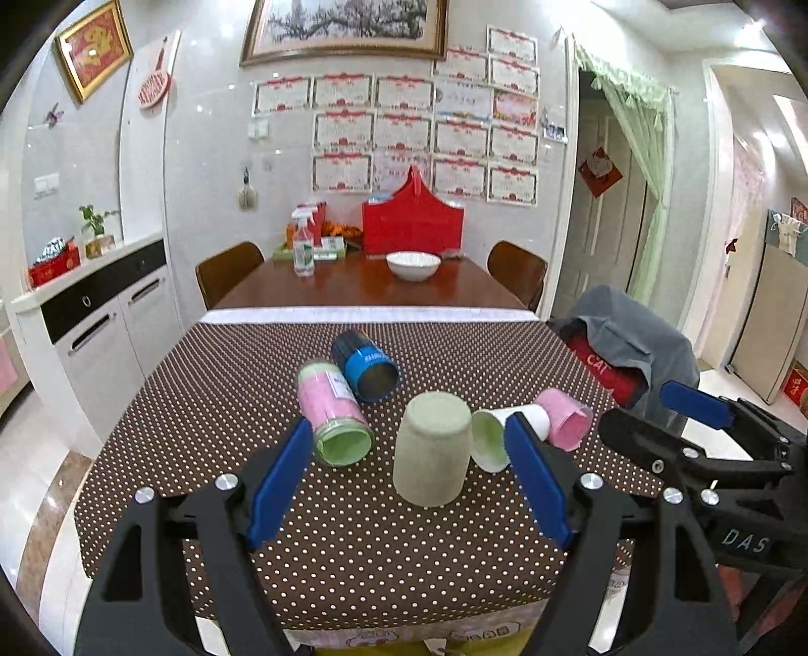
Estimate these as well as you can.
The blue can at (366, 366) from the green cup at (432, 449), distance, in centimeters? 17.6
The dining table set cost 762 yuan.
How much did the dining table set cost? 762 yuan
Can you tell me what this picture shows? Black gripper arms with blue pads reach toward several cups and containers on a polka-dot cloth, in a home with a wooden table and certificates on the wall behind.
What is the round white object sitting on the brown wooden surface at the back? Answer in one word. Bowl
Compute the norm of the vector from the grey jacket at (632, 328) to the pink-and-green jar at (334, 422). [centimeters] 77.8
Pick the farther one: the blue can at (366, 366) or the grey jacket at (632, 328). grey jacket
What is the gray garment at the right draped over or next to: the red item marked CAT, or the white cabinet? The red item marked CAT
